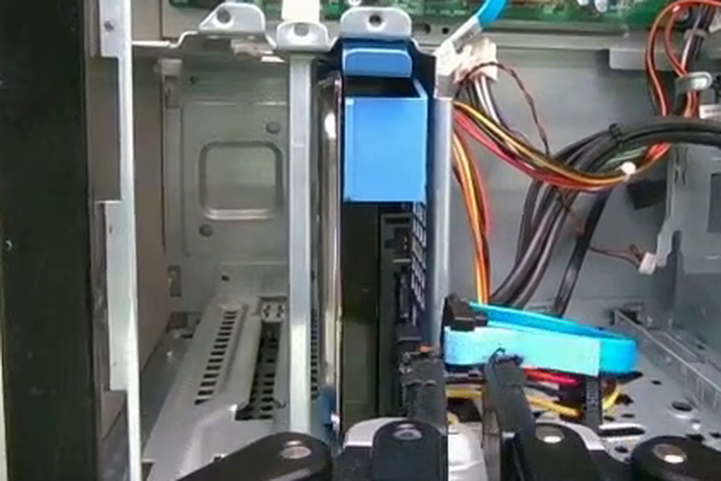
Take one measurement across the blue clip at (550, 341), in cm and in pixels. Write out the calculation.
Physical size ≈ 5.1 cm
Endpoints: (445, 333), (635, 348)
Size in the image = √((635 - 445)² + (348 - 333)²) = 191 px
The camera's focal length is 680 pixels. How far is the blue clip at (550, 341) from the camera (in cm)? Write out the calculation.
Depth = focal length · physical size / size in the image = 680 · 5.1 / 191 = 18.2 cm
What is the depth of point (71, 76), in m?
0.144
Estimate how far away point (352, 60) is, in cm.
16.4
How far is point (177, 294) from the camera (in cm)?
32.1
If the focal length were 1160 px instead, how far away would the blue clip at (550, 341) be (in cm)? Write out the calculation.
Depth = focal length · physical size / size in the image = 1160 · 5.1 / 191 = 31.0 cm
